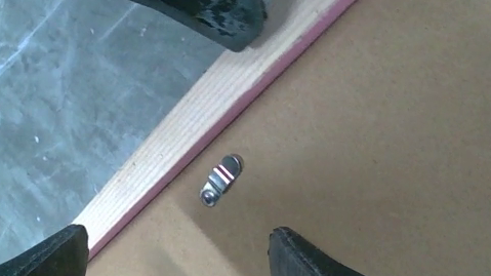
left or right to line up w/ the clip at [221, 180]? Reply in plain English.
Should be right.
How far does the TCP still need to travel forward to reach the level of the clip at [221, 180] (mm)? Reply in plain English.
It's 22 mm.
